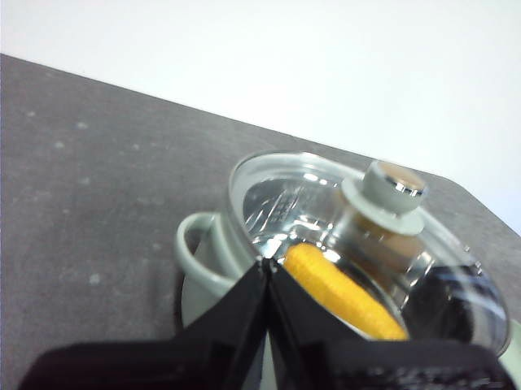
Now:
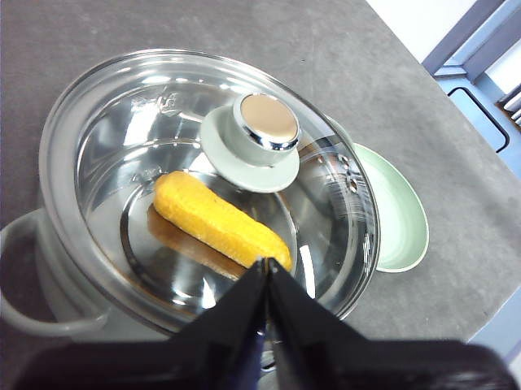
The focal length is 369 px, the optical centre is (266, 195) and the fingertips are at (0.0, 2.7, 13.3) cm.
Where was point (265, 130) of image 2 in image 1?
[397, 179]
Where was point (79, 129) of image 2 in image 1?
[250, 183]
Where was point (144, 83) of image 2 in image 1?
[298, 176]
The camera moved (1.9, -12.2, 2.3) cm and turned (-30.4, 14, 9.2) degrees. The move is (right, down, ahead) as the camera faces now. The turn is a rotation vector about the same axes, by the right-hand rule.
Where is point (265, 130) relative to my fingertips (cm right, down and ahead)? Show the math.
Same point in image 1: (397, 179)
Lens distortion: small
Without the rotation = (397, 179) rotated by (30.4, -14, -9.2) degrees = (293, -54)
Disparity in y = -54 - 130 = -184 px
Pixels from centre = -54 - 195 = -249 px
Depth = (focal length × move down - pixels from centre × move ahead) / disparity = (369 × (-12.2) - (-249) × 2.3) / (-184) = (-4501.8 - (-572.7)) / (-184) = -3929.1 / (-184) = 21.4 cm
Right of the camera = (x - centre x) × depth / focal length = (265 - 266) × 21.4 / 369 = -0.1 cm
Down from the camera = (y - centre y) × depth / focal length = (130 - 195) × 21.4 / 369 = -3.8 cm
From the fingertips = (right, down, depth) - fingertips = (-0.1, -3.8, 21.4) - (0.0, 2.7, 13.3) = (-0.1, -6.5, 8.1) cm
Between the fingers? no
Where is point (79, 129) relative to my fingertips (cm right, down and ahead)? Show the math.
Same point in image 1: (250, 183)
Lens distortion: small
Without the rotation = (250, 183) rotated by (30.4, -14, -9.2) degrees = (122, -32)
Disparity in y = -32 - 129 = -161 px
Pixels from centre = -32 - 195 = -227 px
Depth = (focal length × move down - pixels from centre × move ahead) / disparity = (369 × (-12.2) - (-227) × 2.3) / (-161) = (-4501.8 - (-522.1)) / (-161) = -3979.7 / (-161) = 24.7 cm
Right of the camera = (x - centre x) × depth / focal length = (79 - 266) × 24.7 / 369 = -12.5 cm
Down from the camera = (y - centre y) × depth / focal length = (129 - 195) × 24.7 / 369 = -4.4 cm
From the fingertips = (right, down, depth) - fingertips = (-12.5, -4.4, 24.7) - (0.0, 2.7, 13.3) = (-12.5, -7.1, 11.4) cm
Between the fingers? no
